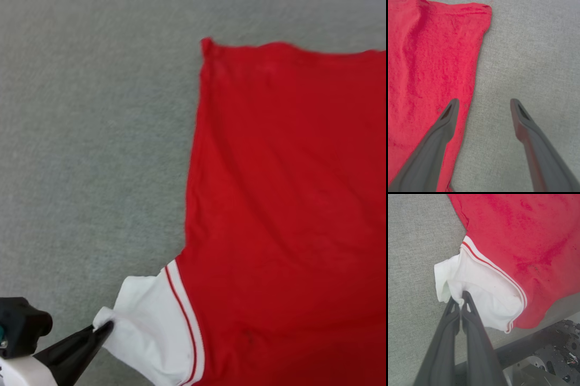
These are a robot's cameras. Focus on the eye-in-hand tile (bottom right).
From the viewpoint of this photo, pixel (544, 364) is 0.453 m away.
From the viewpoint of this photo, pixel (485, 317) is 0.145 m away.
From the viewpoint of this photo, pixel (504, 310) is 0.148 m away.
From the viewpoint of this photo, pixel (507, 280) is 0.177 m away.
From the viewpoint of this photo, pixel (412, 240) is 0.156 m away.
From the viewpoint of this photo, pixel (565, 282) is 0.197 m away.
Relative to the camera, pixel (518, 366) sits at a depth of 0.416 m.
